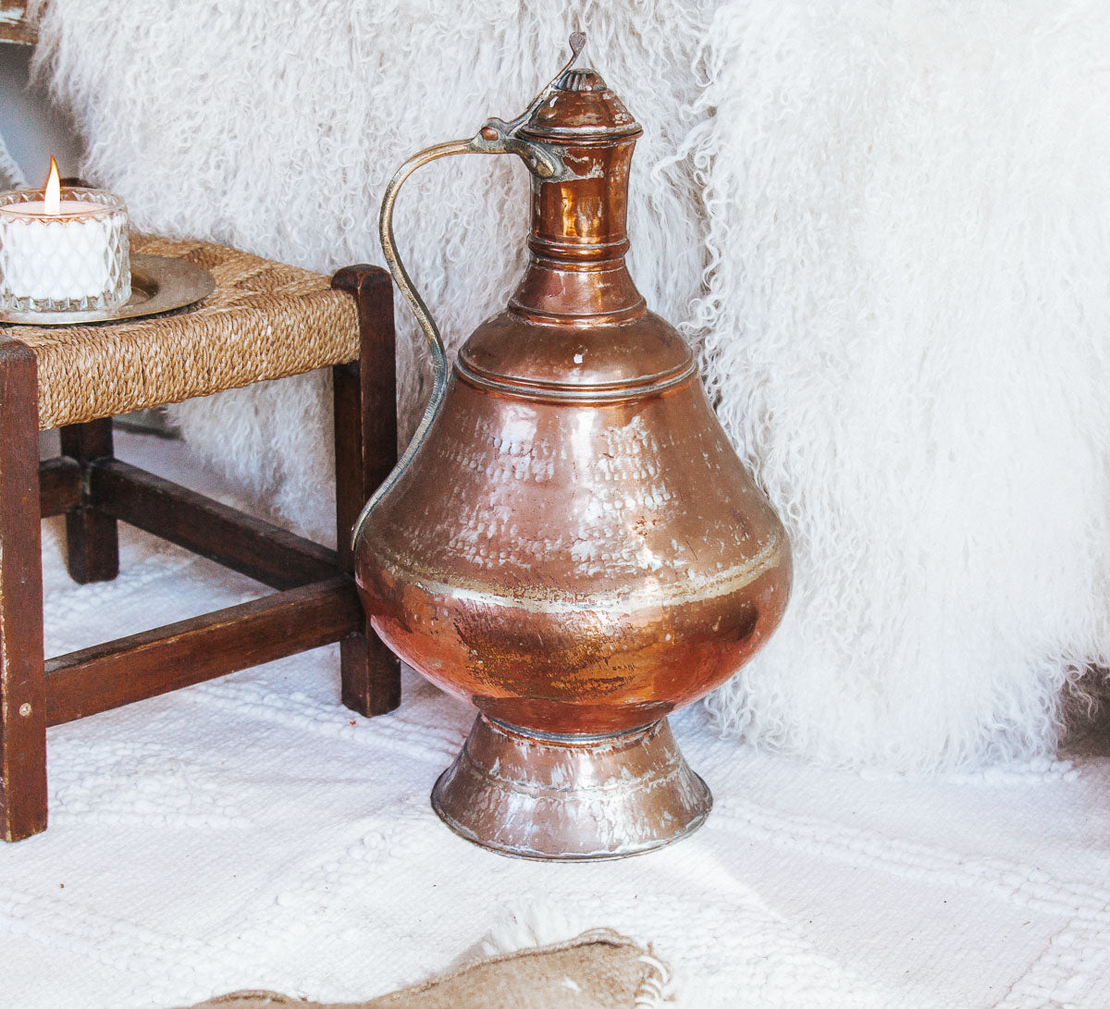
Which object has the greater depth, the wooden stool leg at pixel column 365, row 469 or the copper vessel at pixel column 572, row 519?
Answer:
the wooden stool leg
between the metal handle at pixel column 479, row 142 and the surface at column 339, row 594 which is further from camera
Answer:
the surface at column 339, row 594
Please tell me the depth of the woven rush stool seat at pixel column 195, row 338 as seen from the camera.
Answer:
approx. 1.35 m
How far away does the domed lid at pixel column 581, row 111 sit from the point where this was shot?
Answer:
approx. 1.27 m
how far the surface at column 866, row 559 from the wooden stool leg at pixel column 365, row 469
Answer:
approx. 0.36 m
Estimate the real-world distance between the surface at column 339, row 594 and the metal handle at pixel column 479, row 142.
Answer:
approx. 0.38 m
Say how far the woven rush stool seat at pixel column 195, row 338 is from the surface at column 932, row 754.
Answer:
approx. 0.58 m
